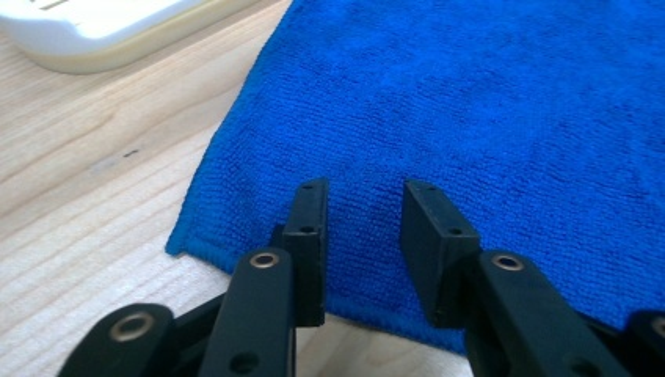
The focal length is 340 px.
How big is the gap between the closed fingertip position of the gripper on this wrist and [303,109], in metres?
0.042

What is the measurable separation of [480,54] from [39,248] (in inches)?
7.25

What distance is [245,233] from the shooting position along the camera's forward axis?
94 mm

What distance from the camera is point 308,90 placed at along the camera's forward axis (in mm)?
126

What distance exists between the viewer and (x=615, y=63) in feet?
0.526

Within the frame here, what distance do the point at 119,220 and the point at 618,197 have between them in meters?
0.167

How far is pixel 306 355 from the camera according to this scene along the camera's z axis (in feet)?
0.332

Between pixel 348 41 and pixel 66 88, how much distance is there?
119 mm

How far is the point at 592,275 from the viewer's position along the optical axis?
0.096m

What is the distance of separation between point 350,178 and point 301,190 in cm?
2.2

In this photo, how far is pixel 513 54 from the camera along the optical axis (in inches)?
6.16

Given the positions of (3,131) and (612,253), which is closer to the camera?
(612,253)

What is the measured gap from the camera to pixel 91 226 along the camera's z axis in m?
0.111

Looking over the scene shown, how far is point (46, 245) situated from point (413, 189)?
115mm

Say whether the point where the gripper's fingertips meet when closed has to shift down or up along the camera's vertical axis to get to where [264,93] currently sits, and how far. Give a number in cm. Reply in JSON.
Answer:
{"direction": "up", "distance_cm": 4.2}

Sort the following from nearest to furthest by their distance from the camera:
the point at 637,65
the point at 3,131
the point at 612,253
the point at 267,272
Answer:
1. the point at 267,272
2. the point at 612,253
3. the point at 3,131
4. the point at 637,65

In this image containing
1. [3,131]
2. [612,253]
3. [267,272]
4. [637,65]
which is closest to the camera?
[267,272]

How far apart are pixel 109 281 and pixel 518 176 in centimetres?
13.5

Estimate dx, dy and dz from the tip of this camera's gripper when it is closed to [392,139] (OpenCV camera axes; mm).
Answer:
(11, -25, 5)

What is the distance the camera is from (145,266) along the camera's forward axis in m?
0.106

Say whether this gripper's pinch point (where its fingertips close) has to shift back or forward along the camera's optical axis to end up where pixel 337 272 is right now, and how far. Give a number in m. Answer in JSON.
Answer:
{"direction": "back", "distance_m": 0.019}

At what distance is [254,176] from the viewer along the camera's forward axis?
103 millimetres

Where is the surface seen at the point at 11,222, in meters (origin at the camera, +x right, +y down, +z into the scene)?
(-0.105, 0.011, 0.111)

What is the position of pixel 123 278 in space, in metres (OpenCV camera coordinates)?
(-0.064, 0.027, 0.103)

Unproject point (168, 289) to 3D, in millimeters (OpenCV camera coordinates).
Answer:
(-50, 30, 102)

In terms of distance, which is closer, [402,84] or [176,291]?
[176,291]

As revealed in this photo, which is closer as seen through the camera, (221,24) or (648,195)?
(648,195)
